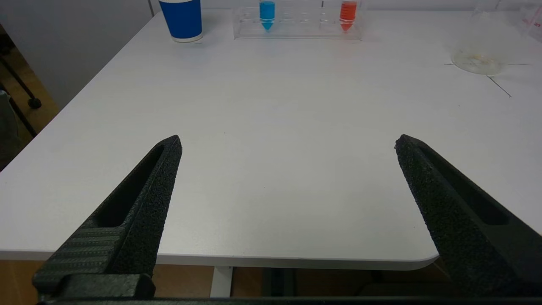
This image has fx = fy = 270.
Input: What depth does the camera see pixel (393, 200) at? Measure in centimetres. Roughly is fine.
Output: 25 cm
Input: Taking depth into account, what's the distance between pixel (351, 112) and pixel (217, 63)? Measure in centimetres. Roughly is fine.
Output: 24 cm
Input: quick q: pixel (524, 230) farther from cam than pixel (106, 179)?
Output: no
Input: Depth check: is pixel (217, 63) in front of pixel (243, 127) from the camera's point of view?
Output: no
